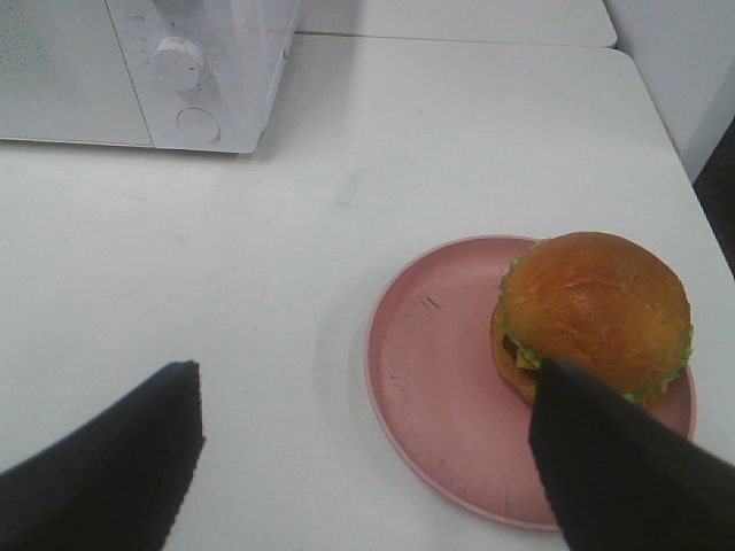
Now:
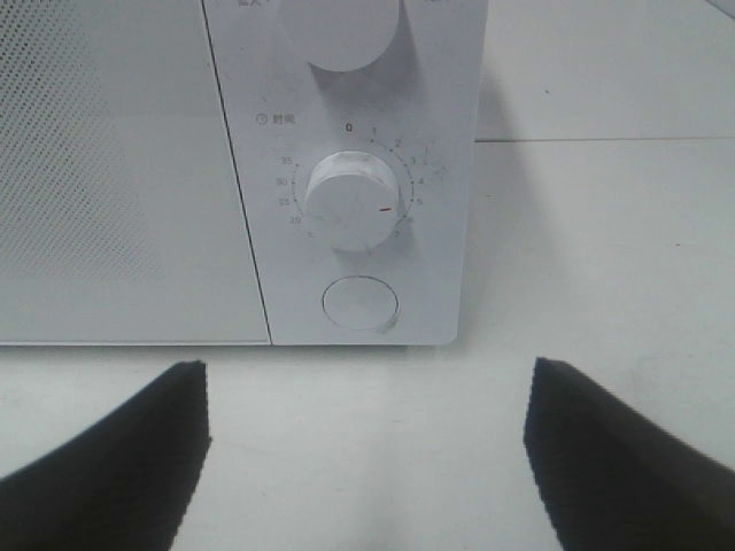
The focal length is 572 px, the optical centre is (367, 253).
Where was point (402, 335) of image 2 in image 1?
[225, 146]
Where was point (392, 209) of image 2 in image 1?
[196, 69]
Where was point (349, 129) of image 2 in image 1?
[173, 25]
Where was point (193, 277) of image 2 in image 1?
[104, 102]
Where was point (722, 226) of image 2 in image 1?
[456, 102]
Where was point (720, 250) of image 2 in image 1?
[444, 116]
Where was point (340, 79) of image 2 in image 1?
[163, 0]
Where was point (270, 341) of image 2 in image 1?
[152, 145]
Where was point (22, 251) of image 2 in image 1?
[10, 82]
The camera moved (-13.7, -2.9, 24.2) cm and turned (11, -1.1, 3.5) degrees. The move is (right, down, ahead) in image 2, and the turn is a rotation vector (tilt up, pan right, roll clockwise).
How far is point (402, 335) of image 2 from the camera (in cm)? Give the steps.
In image 1: (225, 146)
Lens distortion: small
Without the rotation = (225, 146) rotated by (-11, 1.1, -3.5) degrees = (236, 266)
Parallax in x = 236 - 402 = -166 px
Pixels from centre = 236 - 367 = -131 px
Depth = (focal length · move right - pixels from centre · move ahead) / parallax = (572 · (-13.7) - (-131) · 24.2) / (-166) = (-7836.4 - (-3170.2)) / (-166) = -4666.2 / (-166) = 28.1 cm
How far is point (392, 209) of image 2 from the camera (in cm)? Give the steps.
In image 1: (196, 69)
Lens distortion: small
Without the rotation = (196, 69) rotated by (-11, 1.1, -3.5) degrees = (207, 195)
Parallax in x = 207 - 392 = -185 px
Pixels from centre = 207 - 367 = -160 px
Depth = (focal length · move right - pixels from centre · move ahead) / parallax = (572 · (-13.7) - (-160) · 24.2) / (-185) = (-7836.4 - (-3872)) / (-185) = -3964.4 / (-185) = 21.4 cm
